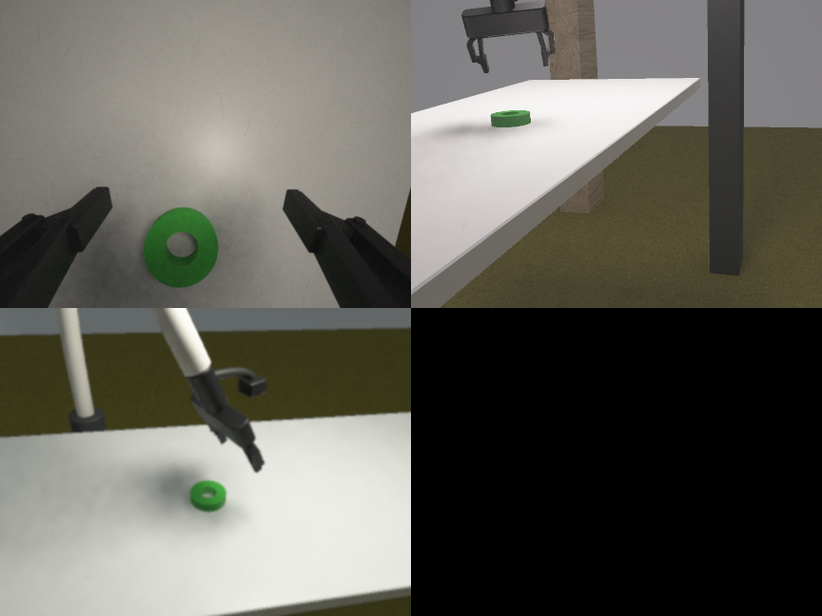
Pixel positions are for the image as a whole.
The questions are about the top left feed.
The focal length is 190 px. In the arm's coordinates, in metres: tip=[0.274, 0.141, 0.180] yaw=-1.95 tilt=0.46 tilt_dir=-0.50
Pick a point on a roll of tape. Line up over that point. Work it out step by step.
Roll of tape: pixel (173, 264)
Where the gripper would land: (194, 185)
Error right in the image ≈ -0.018 m
Error up in the image ≈ -0.073 m
Image right, in the arm's axes = (cos(yaw), sin(yaw)) = (cos(-1.95), sin(-1.95)) = (-0.370, -0.929)
Image up, in the arm's axes = (-sin(yaw), cos(yaw)) = (0.929, -0.370)
Move = error right * image right + error up * image up = -0.018 * (-0.370, -0.929) + (-0.073) * (0.929, -0.370) = (-0.061, 0.044) m
New position = tip + move = (0.274, 0.141) + (-0.061, 0.044) = (0.213, 0.185) m
Distance to move = sqrt((-0.061)^2 + 0.044^2) = 0.075 m
Lined up before the move (within 0.02 m)? 0.075 >= 0.02, so no
